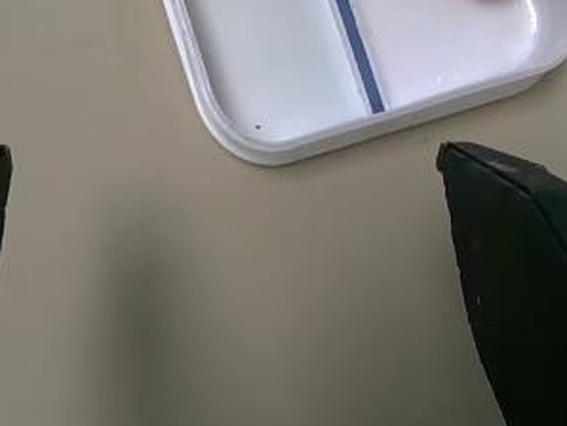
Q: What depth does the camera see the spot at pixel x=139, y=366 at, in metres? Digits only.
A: 0.172
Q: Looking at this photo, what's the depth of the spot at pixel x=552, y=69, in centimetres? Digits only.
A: 18.4
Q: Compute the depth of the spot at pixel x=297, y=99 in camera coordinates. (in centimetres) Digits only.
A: 17.4
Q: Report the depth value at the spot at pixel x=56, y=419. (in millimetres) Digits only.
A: 170
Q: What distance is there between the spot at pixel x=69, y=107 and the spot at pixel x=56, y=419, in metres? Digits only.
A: 0.072
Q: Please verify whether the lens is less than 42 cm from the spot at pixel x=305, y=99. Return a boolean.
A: true
